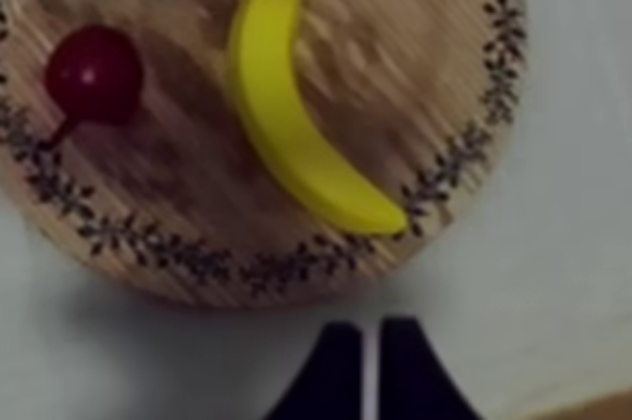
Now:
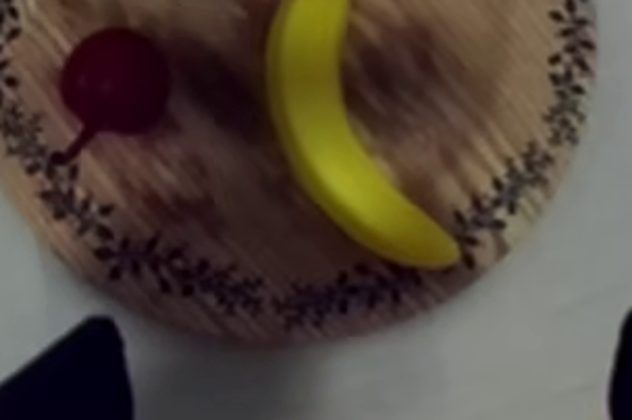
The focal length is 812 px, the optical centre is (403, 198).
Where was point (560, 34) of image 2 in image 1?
[493, 24]
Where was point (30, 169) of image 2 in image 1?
[18, 157]
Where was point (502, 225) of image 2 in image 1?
[445, 197]
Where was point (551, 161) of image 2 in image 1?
[489, 138]
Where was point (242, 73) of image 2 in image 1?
[207, 67]
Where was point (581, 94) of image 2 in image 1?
[513, 78]
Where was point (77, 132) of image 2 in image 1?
[60, 121]
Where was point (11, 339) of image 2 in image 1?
[2, 315]
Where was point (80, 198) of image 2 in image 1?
[63, 182]
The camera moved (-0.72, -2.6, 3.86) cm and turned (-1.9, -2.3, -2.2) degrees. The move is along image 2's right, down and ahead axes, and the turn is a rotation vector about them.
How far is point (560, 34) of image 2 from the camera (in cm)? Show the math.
Match in image 1: (493, 24)
Lens distortion: small
Corrected for the turn = (493, 24) rotated by (1.9, 2.3, 2.2) degrees = (534, -1)
Shift in y = -1 - 34 = -35 px
Pixels from centre = -1 - 198 = -199 px
Depth = (focal length · move down - pixels from centre · move ahead) / shift = (812 · (-2.6) - (-199) · 3.86) / (-35) = (-2111.2 - (-768.14)) / (-35) = -1343.06 / (-35) = 38.4 cm
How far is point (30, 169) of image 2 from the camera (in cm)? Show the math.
Match in image 1: (18, 157)
Lens distortion: too large to triangulate
Depth by eye ≈ 32.7 cm
